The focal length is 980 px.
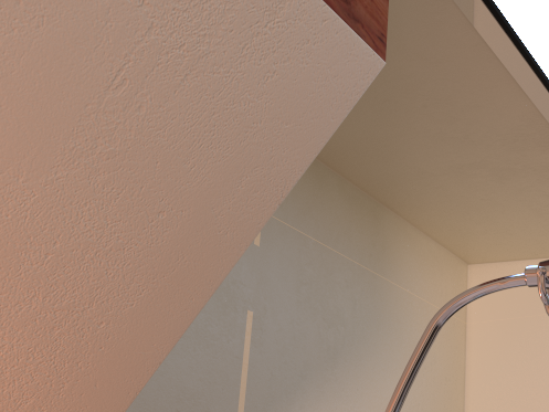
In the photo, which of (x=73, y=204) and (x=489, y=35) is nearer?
(x=73, y=204)

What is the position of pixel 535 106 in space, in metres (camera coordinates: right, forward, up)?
(0.68, 2.55, 0.26)

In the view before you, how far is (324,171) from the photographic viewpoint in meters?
3.06

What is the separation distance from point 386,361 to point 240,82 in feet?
6.69

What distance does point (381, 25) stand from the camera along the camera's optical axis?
1.61 meters

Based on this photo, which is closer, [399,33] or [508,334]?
[399,33]

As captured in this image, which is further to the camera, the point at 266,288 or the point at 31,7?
the point at 266,288

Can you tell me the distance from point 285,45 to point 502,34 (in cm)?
94

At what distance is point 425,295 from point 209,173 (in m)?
2.30

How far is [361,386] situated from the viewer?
10.2 feet

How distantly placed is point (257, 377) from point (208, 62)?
141 cm

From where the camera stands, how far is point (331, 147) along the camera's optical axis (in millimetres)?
2929

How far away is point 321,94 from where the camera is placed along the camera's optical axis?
1.53m

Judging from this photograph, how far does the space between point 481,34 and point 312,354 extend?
110cm

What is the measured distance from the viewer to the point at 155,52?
1.28 meters

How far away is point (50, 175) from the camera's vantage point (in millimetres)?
1270

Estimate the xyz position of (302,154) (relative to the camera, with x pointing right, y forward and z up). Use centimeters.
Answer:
(4, 157, 8)

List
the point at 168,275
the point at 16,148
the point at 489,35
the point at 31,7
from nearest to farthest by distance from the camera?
the point at 31,7
the point at 16,148
the point at 168,275
the point at 489,35

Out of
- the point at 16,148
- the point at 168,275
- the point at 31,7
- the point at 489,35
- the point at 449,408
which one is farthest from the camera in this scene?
the point at 449,408

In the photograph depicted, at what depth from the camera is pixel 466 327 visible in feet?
12.9

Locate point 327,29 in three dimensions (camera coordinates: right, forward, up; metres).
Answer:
(0.08, 1.47, 0.26)

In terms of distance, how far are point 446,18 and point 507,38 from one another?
6.4 inches

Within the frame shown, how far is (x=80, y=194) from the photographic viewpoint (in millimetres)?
1319
